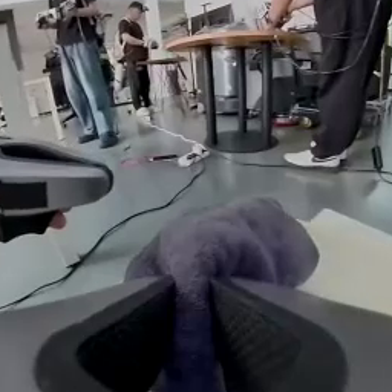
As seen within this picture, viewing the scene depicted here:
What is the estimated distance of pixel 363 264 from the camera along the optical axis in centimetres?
16.4

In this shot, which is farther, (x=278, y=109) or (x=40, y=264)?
(x=278, y=109)

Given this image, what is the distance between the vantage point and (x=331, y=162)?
113.6 cm

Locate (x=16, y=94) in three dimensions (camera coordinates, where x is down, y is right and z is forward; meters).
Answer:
(-0.240, -0.449, 0.447)

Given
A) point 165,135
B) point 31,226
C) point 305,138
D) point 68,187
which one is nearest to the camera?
point 68,187

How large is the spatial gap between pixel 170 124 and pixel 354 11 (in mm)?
2011

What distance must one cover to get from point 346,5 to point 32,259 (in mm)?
1595

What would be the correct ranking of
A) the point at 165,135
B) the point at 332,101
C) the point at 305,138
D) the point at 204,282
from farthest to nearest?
the point at 165,135, the point at 305,138, the point at 332,101, the point at 204,282

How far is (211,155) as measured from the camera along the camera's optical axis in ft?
5.01

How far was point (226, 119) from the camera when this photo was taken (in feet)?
7.87

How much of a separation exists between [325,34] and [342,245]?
1045 mm

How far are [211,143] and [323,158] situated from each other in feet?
2.62

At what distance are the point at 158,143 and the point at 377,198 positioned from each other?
157.0 centimetres

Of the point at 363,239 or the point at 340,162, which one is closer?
the point at 363,239

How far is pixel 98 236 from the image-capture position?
866 millimetres

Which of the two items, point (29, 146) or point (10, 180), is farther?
point (29, 146)

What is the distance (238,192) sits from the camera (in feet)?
3.57

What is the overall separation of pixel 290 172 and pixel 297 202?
30.7 centimetres

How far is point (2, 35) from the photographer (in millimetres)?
365

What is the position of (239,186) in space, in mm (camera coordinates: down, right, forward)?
(-47, 216, 1135)

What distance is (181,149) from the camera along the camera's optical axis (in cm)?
169.3

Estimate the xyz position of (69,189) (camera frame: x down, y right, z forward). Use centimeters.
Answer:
(-0.3, -8.6, 14.6)

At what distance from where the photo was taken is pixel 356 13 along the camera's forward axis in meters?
0.66
